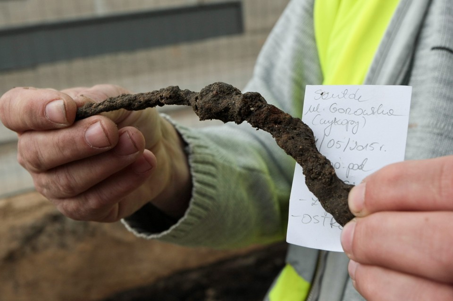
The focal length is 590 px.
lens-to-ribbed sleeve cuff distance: 380 mm
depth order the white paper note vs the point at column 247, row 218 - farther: the point at column 247, row 218
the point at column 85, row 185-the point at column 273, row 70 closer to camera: the point at column 85, row 185
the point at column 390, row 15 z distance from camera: 357 mm
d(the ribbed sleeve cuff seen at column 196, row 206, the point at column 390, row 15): 168 mm
